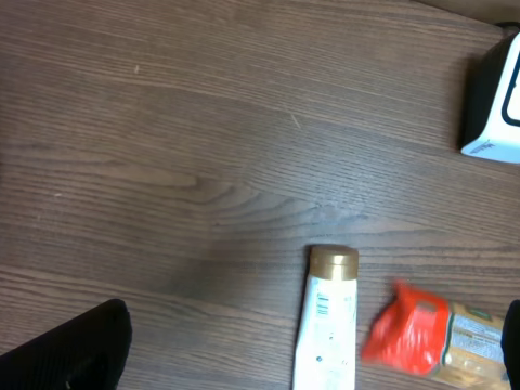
In my own camera frame, to point at the package at 436,337 I have to go down.
The left/right displacement of the package at 436,337 relative to the tool tip is 127 millimeters to the right.
From the lens, the package at 436,337 is about 355 millimeters away.
